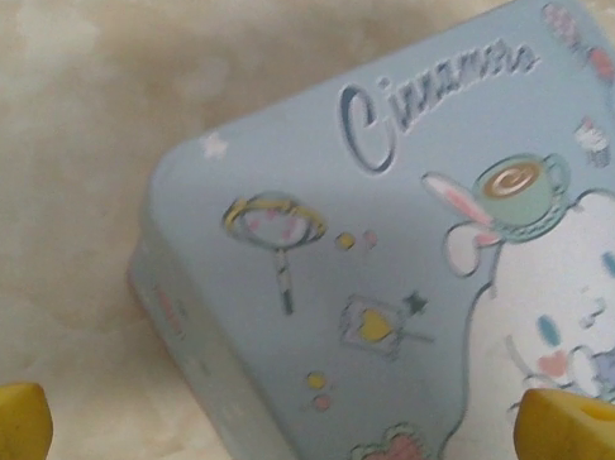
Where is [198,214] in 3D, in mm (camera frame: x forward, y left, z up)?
(99, 22, 3)

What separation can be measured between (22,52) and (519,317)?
18.1 centimetres

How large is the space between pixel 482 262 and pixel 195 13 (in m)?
0.155

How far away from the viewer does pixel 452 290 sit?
120mm

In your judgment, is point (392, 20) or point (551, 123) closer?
point (551, 123)

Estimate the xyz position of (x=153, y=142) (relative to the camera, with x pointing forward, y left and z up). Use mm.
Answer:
(180, 57, 32)

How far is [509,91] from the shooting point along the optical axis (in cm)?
14.9

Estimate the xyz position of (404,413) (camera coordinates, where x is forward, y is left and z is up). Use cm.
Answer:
(10.5, -2.0, -3.9)

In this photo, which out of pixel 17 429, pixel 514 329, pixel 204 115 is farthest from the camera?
pixel 204 115

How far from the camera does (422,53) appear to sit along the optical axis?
140mm

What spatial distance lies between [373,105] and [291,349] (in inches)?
2.55

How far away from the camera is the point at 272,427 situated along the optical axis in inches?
3.85

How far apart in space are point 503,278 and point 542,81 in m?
0.070

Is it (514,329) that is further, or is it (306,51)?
(306,51)

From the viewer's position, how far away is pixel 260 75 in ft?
0.685

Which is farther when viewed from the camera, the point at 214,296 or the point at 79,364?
the point at 79,364

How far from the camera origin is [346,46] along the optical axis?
0.233 meters

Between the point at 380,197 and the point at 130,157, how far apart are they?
9.9 cm

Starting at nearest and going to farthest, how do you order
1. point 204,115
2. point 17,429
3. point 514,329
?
point 17,429, point 514,329, point 204,115

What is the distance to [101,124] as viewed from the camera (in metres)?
0.174

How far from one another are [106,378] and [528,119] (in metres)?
0.149

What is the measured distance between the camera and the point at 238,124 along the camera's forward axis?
0.109 metres

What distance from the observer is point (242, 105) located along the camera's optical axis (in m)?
0.200
